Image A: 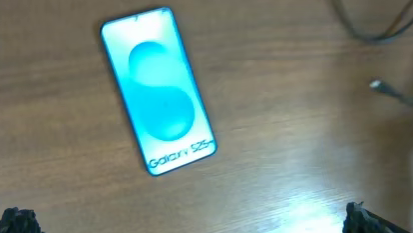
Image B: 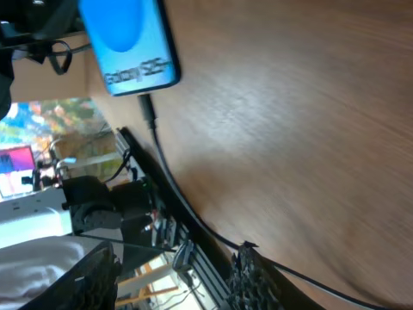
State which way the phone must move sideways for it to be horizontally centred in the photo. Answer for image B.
Right

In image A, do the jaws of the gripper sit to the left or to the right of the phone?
Right

